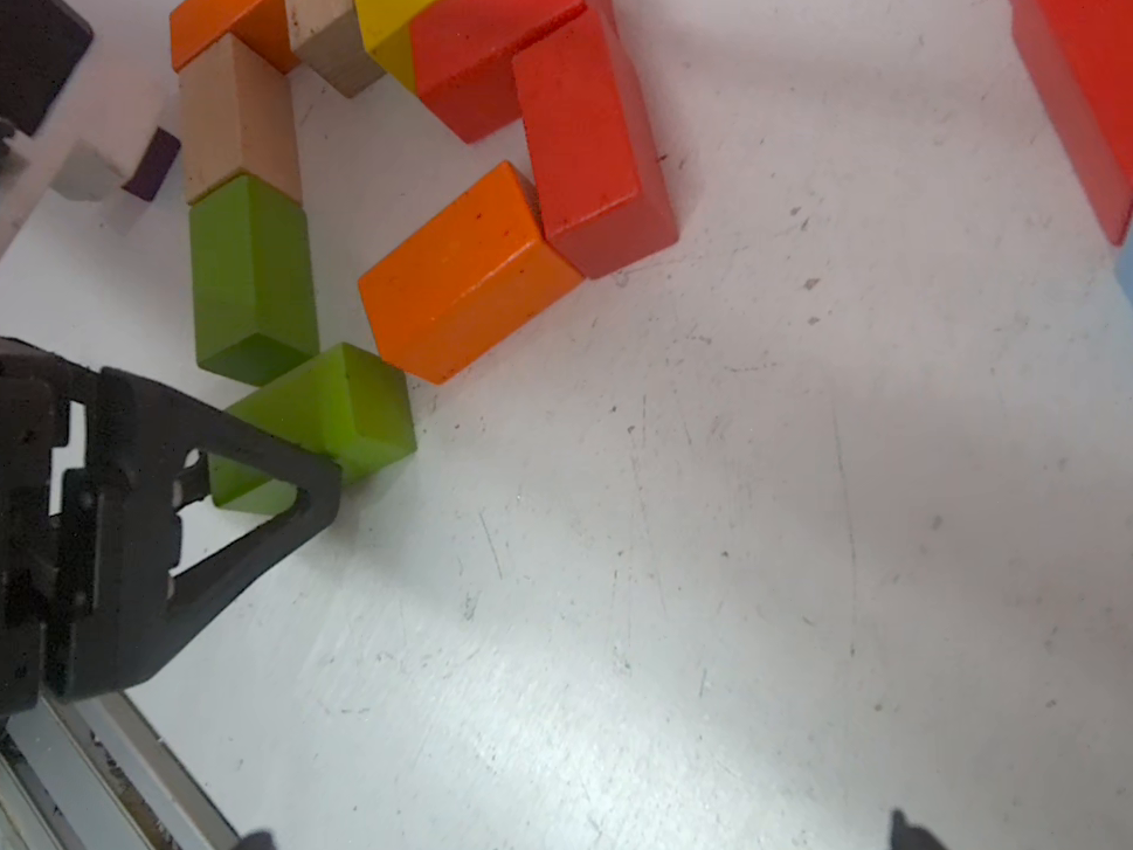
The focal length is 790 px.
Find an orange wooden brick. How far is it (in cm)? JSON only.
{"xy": [476, 273], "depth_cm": 22.6}
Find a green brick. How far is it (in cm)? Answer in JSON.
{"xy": [249, 225], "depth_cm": 27.6}
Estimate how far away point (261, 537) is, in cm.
22.0
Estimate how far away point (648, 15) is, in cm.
25.3
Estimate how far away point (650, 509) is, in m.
0.22
